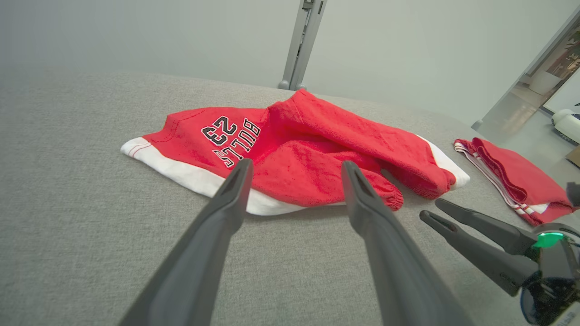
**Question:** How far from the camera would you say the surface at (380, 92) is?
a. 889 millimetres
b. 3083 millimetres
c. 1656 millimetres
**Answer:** a

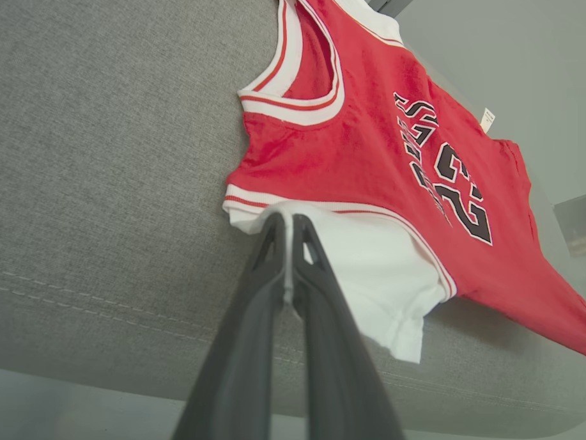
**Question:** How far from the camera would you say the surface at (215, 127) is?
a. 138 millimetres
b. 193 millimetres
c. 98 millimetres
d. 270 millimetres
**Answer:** b

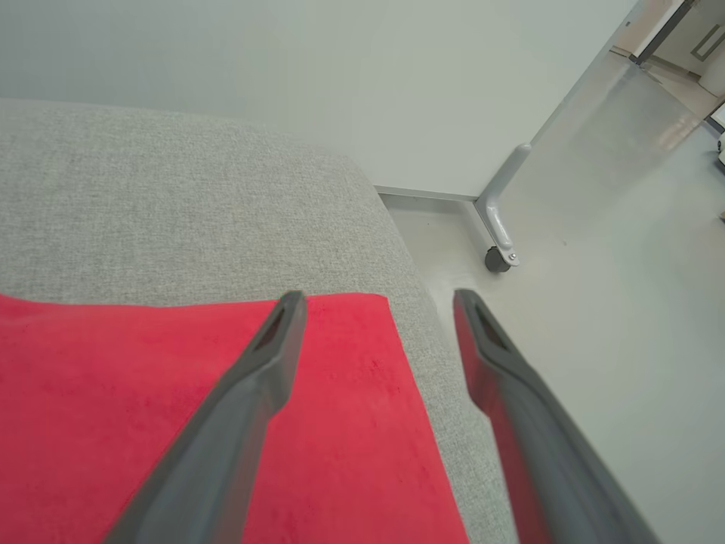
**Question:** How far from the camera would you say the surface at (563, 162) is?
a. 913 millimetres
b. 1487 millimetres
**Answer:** b

